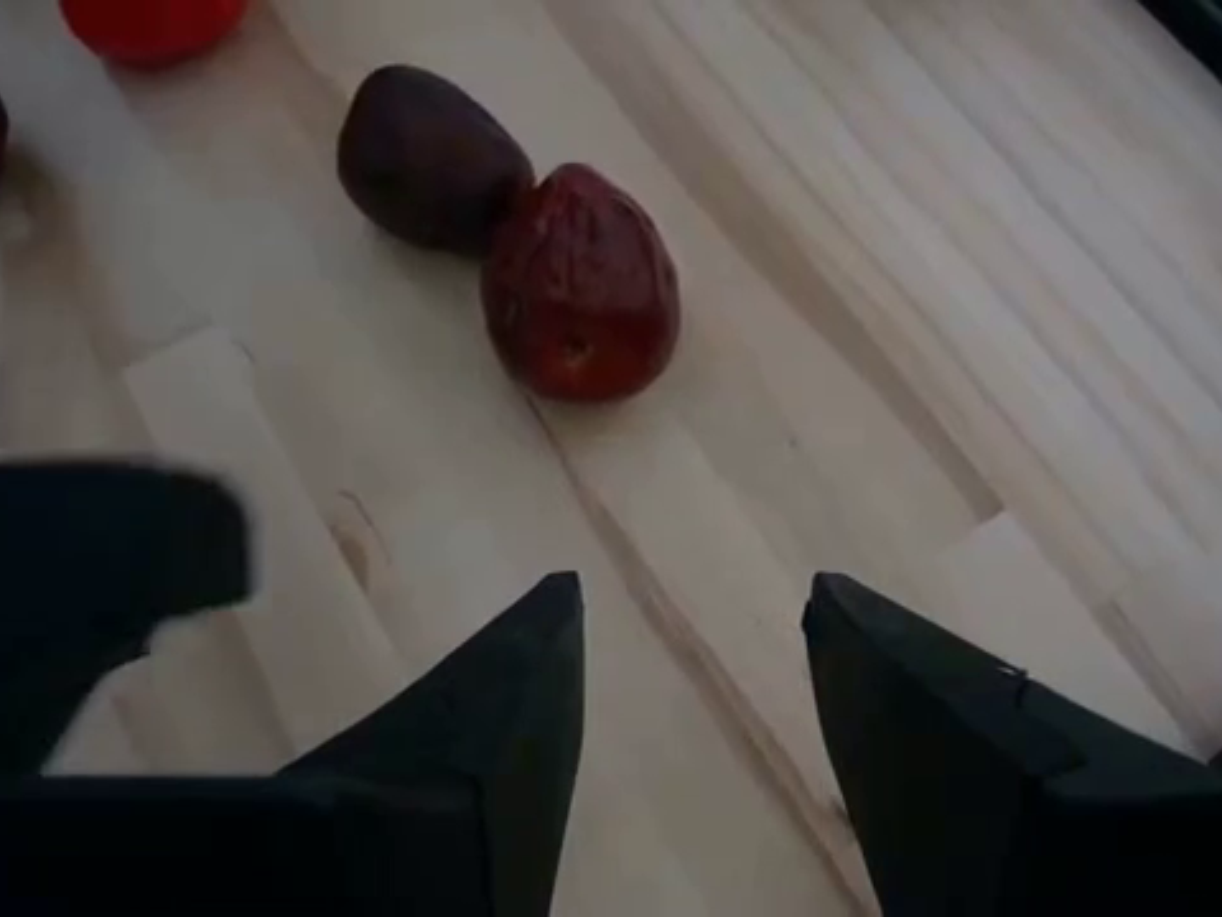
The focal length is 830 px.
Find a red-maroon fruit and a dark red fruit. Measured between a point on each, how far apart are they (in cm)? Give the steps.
Red-maroon fruit: at (581, 296), depth ~ 27.7 cm
Dark red fruit: at (434, 169), depth ~ 31.0 cm
Difference across the image ~ 7.9 cm
Depth difference = 31.0 - 27.7 = 3.3 cm
Total distance = sqrt(difference across the image**2 + depth difference**2) = sqrt(7.9**2 + 3.3**2) = 8.6 cm
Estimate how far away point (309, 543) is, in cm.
31.0
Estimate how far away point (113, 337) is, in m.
0.331
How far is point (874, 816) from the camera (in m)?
0.085
